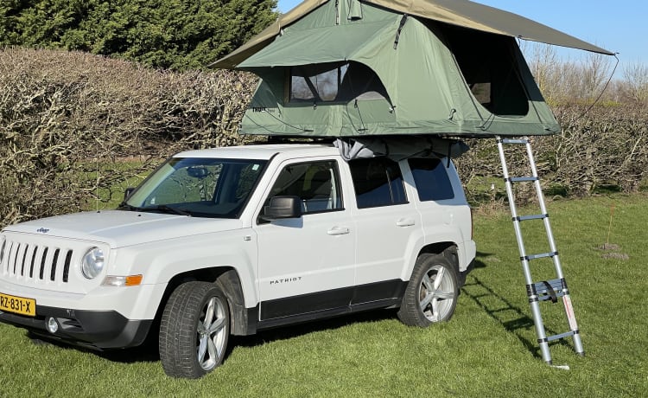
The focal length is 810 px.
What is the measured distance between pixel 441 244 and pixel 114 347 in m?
3.96

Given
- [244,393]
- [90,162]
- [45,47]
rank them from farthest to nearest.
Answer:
1. [45,47]
2. [90,162]
3. [244,393]

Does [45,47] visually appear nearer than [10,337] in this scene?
No

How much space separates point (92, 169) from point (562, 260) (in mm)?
7556

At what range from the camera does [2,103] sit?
34.8 ft

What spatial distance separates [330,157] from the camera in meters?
7.81

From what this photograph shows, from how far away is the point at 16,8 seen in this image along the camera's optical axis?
91.9 ft

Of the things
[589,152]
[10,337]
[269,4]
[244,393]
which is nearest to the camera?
[244,393]

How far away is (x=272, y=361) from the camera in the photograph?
699 centimetres

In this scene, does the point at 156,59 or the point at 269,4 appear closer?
the point at 156,59

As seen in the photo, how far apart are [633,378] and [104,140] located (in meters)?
8.35

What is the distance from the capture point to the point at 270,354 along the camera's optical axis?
7199 millimetres

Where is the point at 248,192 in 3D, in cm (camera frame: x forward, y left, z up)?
(716, 67, 6)

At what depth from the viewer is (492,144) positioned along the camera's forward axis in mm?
19375

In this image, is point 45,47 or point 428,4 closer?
point 428,4

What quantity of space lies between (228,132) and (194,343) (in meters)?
8.68

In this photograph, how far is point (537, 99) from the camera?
30.3ft

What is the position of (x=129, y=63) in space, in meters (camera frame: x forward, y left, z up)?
(20.31, 4.87, 3.38)

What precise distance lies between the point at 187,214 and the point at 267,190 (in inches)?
28.4

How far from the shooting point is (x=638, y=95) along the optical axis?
3981cm

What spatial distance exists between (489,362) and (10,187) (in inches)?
280

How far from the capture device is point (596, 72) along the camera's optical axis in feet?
125

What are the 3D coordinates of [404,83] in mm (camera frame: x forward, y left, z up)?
(8117, -806, 1151)
